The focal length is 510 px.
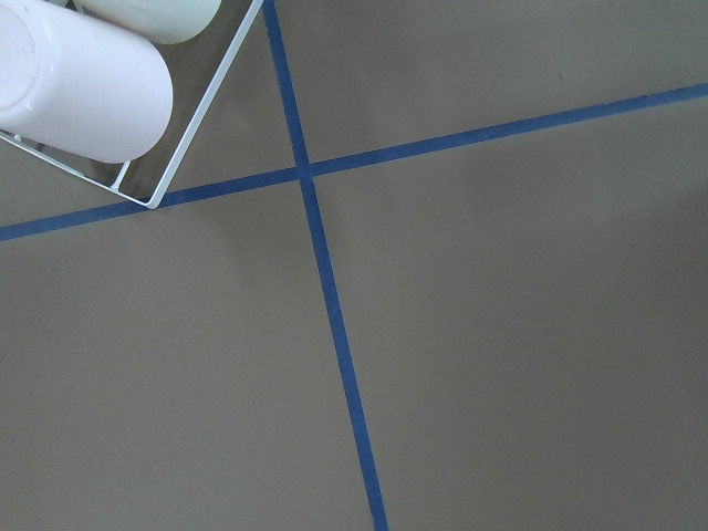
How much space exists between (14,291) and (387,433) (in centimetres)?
28.4

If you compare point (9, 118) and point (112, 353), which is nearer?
point (9, 118)

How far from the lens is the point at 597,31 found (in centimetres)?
39.4

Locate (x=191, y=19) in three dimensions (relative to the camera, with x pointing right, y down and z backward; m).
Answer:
(-0.092, -0.141, -0.290)

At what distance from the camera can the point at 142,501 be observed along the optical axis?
359 mm

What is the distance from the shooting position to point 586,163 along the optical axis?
1.270 ft

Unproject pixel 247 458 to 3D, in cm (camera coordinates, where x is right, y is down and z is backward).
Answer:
(-7.6, 13.4, -36.4)

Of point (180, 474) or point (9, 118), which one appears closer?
point (9, 118)

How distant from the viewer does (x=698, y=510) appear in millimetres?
374

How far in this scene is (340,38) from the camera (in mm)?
386

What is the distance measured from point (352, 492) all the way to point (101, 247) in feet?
0.82

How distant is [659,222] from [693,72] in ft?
0.40

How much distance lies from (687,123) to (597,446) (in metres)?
0.25

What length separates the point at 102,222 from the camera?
370mm

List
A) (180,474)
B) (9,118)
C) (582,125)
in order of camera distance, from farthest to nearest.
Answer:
(582,125)
(180,474)
(9,118)

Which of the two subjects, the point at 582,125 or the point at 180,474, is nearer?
the point at 180,474

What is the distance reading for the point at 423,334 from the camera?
0.37 metres

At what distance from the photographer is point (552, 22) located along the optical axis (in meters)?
0.39

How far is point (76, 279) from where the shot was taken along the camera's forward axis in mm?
367

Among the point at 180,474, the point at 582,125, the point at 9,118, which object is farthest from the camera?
the point at 582,125

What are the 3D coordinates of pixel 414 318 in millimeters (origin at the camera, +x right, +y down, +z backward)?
(43, 36, -375)

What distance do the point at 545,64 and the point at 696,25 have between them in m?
0.13

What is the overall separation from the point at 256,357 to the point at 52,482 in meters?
0.17
